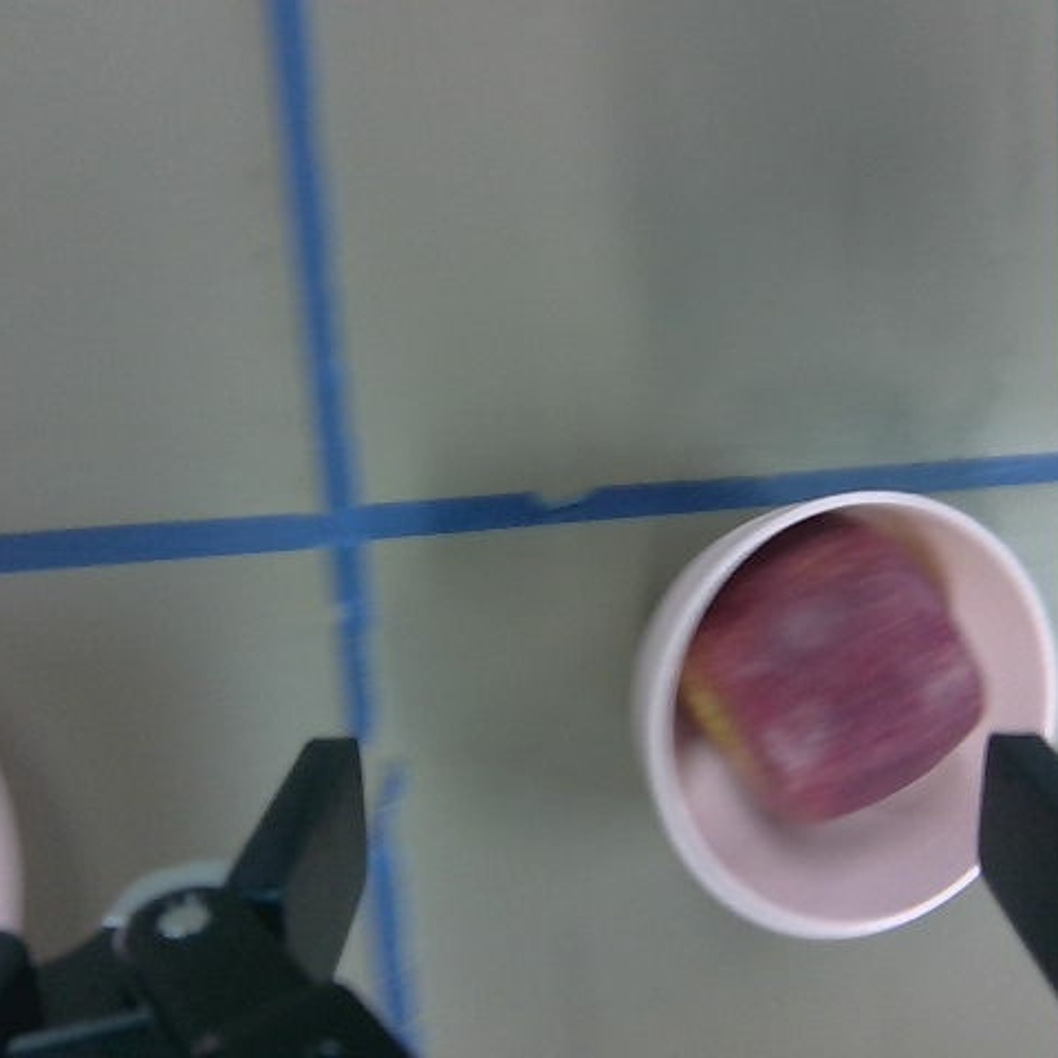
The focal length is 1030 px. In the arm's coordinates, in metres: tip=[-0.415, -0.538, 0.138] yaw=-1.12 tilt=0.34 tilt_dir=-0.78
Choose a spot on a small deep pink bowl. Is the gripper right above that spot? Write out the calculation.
Small deep pink bowl: pixel (865, 871)
Where the gripper would land: (489, 614)
Offset right in the picture ≈ 0.096 m
Offset up in the picture ≈ -0.072 m
Picture right, in the arm's axes = (cos(yaw), sin(yaw)) = (cos(-1.12), sin(-1.12)) = (0.436, -0.900)
Picture up, in the arm's axes = (-sin(yaw), cos(yaw)) = (0.900, 0.436)
Move = offset right × picture right + offset up × picture up = 0.096 × (0.436, -0.900) + (-0.072) × (0.900, 0.436) = (-0.023, -0.118) m
Target = tip + move = (-0.415, -0.538) + (-0.023, -0.118) = (-0.438, -0.656) m
Distance to move = √((-0.023)² + (-0.118)²) = 0.120 m
Lined up (within 0.02 m)? 0.120 ≥ 0.02, so no
